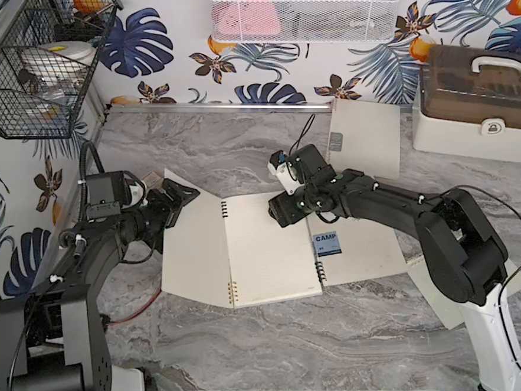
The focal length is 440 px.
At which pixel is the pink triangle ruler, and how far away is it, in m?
(254, 13), 0.887 m
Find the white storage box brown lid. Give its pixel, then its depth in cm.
(492, 103), 98.2 cm
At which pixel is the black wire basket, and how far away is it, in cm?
(31, 73), 83.7 cm
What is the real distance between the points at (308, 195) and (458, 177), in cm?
46.6
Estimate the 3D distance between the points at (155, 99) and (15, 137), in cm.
50.6
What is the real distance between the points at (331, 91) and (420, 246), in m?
0.73
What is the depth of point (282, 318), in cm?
87.9
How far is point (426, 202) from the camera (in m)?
0.62
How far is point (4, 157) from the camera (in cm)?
79.6
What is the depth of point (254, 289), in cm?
91.3
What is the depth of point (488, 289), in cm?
59.4
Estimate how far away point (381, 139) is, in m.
1.16
